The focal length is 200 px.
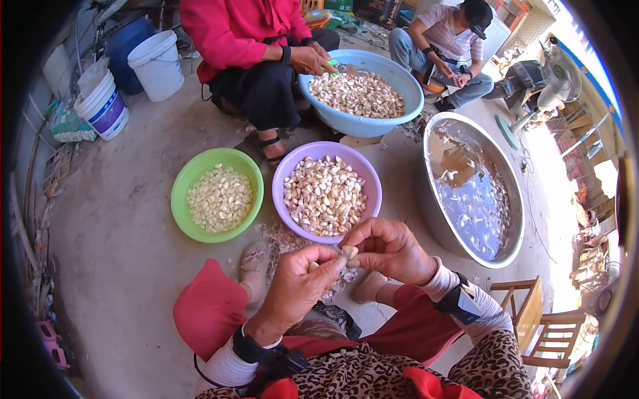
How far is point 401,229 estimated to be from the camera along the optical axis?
0.232 metres

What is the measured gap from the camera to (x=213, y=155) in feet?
2.253

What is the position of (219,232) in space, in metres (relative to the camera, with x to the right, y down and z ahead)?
(-0.341, 0.108, 0.628)

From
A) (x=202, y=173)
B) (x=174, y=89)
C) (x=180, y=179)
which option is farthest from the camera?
(x=174, y=89)

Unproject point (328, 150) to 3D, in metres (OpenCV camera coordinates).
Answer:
(0.032, -0.192, 0.752)

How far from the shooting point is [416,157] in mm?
909

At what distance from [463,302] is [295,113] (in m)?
0.533

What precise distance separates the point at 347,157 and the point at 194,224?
607mm

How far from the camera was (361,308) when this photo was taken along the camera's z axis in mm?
651

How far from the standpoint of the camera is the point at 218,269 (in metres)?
0.406

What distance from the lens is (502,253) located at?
23.79 inches

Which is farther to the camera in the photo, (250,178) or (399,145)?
(399,145)

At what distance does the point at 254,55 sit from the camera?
37.0cm

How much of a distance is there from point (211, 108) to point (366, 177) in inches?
33.68

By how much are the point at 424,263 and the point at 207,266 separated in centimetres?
40.4

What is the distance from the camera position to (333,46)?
2.232 feet

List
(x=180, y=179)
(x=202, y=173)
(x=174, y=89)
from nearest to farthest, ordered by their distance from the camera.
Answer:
(x=180, y=179) < (x=202, y=173) < (x=174, y=89)

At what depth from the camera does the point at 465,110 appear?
3.696 feet

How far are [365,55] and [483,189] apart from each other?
822mm

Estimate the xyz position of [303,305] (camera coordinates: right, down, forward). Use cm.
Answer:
(-1.8, 11.1, 19.7)

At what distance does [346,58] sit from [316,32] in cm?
21.2

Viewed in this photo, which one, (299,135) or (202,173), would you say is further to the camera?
(299,135)

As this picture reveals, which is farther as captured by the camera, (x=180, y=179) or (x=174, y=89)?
(x=174, y=89)
